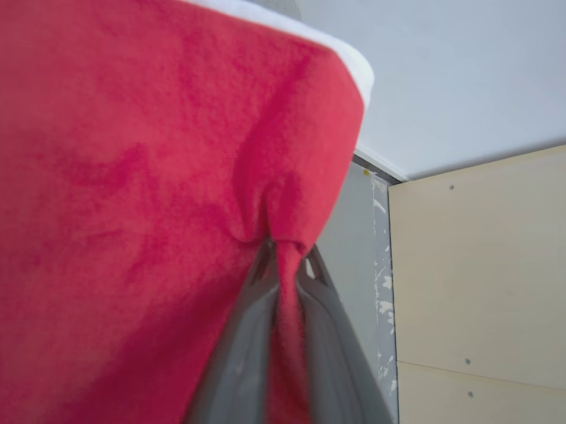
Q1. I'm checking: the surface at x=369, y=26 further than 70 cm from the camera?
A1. No

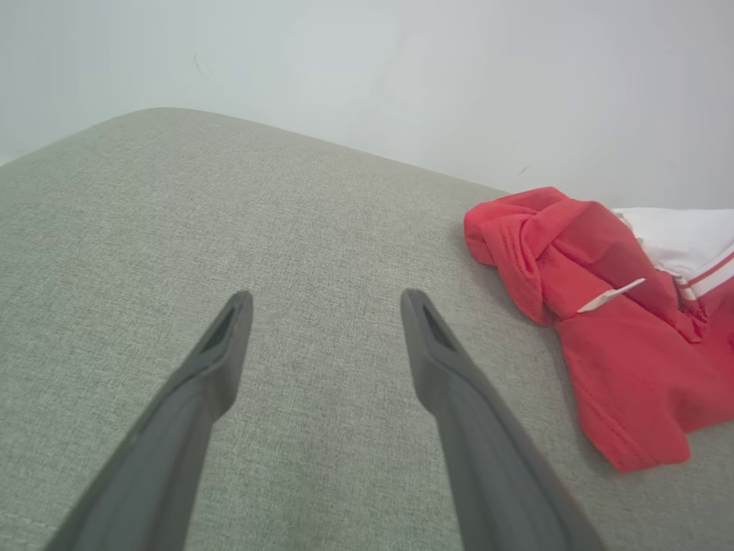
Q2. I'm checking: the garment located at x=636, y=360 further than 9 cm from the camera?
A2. Yes

